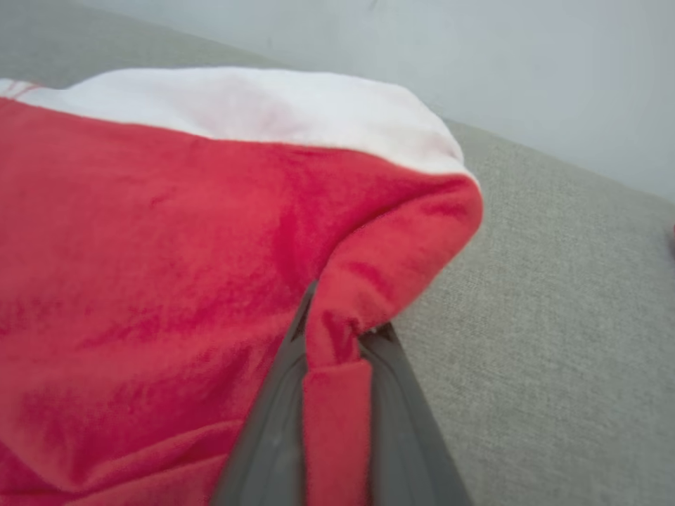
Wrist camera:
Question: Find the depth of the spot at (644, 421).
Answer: I'd estimate 108 millimeters.

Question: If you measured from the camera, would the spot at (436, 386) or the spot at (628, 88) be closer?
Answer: The spot at (436, 386) is the nearer one.

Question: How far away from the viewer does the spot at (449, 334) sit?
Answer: 123 millimeters from the camera.

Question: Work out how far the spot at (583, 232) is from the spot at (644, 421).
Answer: I get 91 millimeters.

